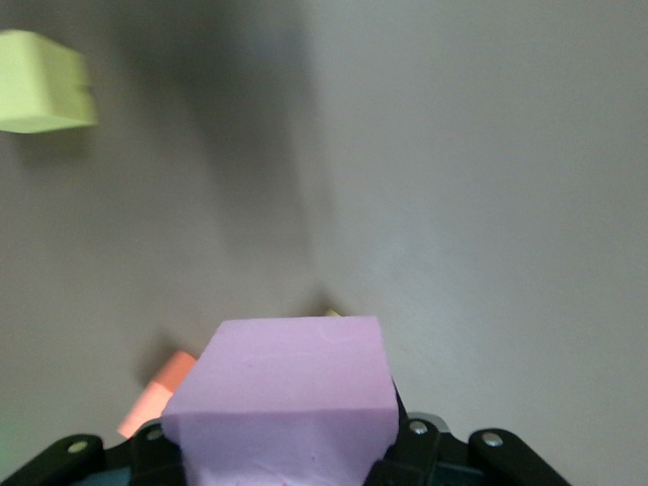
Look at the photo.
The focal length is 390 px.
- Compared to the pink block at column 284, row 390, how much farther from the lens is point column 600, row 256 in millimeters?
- Along the depth axis, point column 600, row 256 lies beyond the pink block at column 284, row 390 by 254 mm.
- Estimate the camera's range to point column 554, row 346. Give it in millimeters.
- Measured from the camera, point column 554, row 346 is 373 mm away.
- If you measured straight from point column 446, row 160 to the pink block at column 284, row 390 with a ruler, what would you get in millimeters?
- The real-world distance between point column 446, row 160 and the pink block at column 284, row 390 is approximately 290 mm.
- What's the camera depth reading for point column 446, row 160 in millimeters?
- Point column 446, row 160 sits 342 mm from the camera.
